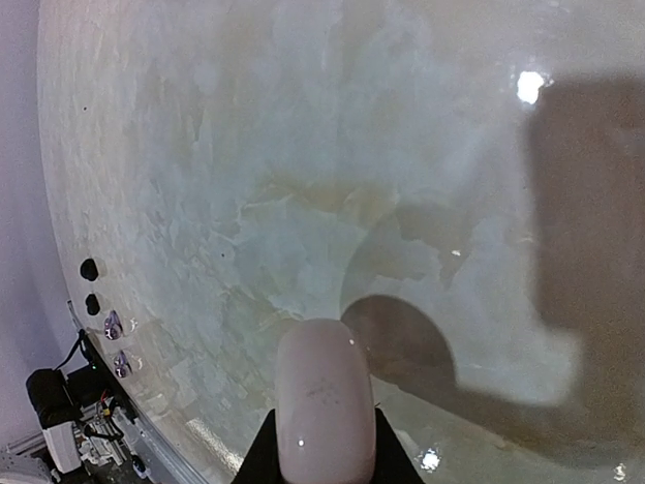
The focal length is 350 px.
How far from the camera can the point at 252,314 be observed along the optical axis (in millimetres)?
142

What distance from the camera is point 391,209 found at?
0.293 ft

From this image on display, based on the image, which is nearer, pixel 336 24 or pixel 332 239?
pixel 336 24

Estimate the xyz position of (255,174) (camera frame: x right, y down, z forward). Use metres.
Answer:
(-0.023, -0.023, 0.118)

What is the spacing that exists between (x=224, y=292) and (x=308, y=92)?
0.310 ft

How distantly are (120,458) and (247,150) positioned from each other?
1.56 m

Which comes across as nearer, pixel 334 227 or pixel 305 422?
pixel 305 422

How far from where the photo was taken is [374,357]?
0.349ft

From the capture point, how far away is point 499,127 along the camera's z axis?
0.07m

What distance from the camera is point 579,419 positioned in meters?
0.07

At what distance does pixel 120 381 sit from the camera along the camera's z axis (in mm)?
425

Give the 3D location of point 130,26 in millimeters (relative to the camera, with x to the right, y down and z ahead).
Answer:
(-109, -122, 153)

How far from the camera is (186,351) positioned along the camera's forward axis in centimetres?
20.4

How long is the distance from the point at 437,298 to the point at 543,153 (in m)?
0.04

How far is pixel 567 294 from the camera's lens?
0.214 feet

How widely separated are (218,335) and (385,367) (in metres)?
0.10

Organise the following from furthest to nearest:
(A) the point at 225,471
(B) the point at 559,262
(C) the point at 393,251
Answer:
(A) the point at 225,471 → (C) the point at 393,251 → (B) the point at 559,262

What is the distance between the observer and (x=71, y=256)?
410 mm

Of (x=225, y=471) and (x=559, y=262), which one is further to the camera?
(x=225, y=471)

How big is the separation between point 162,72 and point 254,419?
0.598ft

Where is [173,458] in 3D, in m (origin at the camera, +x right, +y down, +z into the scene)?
(-0.194, 0.282, 0.371)

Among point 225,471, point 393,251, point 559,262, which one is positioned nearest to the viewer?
point 559,262

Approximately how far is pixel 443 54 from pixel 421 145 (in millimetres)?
22
